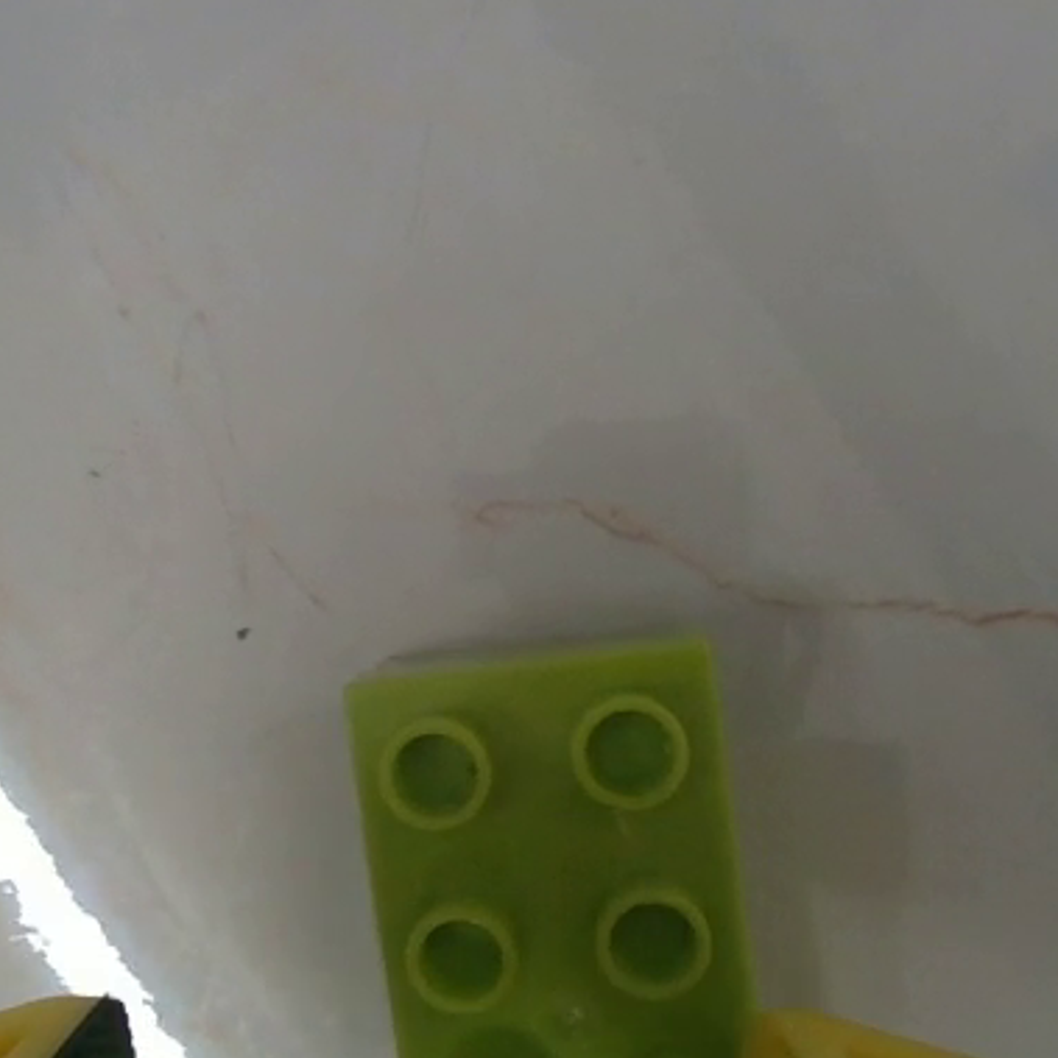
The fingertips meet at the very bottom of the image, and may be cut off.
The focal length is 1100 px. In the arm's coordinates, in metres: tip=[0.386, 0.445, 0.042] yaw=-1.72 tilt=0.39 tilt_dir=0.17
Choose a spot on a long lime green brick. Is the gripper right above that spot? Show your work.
Long lime green brick: at (542, 788)
Where the gripper would land: (438, 1024)
Error right in the image ~ 0.009 m
Error up in the image ~ 0.023 m
Image right, in the arm's axes = (cos(yaw), sin(yaw)) = (cos(-1.72), sin(-1.72)) = (-0.149, -0.989)
Image up, in the arm's axes = (-sin(yaw), cos(yaw)) = (0.989, -0.149)
Move = error right * image right + error up * image up = 0.009 * (-0.149, -0.989) + 0.023 * (0.989, -0.149) = (0.021, -0.012) m
Target = tip + move = (0.386, 0.445) + (0.021, -0.012) = (0.407, 0.433) m
Length of the move = sqrt(0.021**2 + (-0.012)**2) = 0.024 m
Lined up (within 0.02 m)? 0.024 >= 0.02, so no
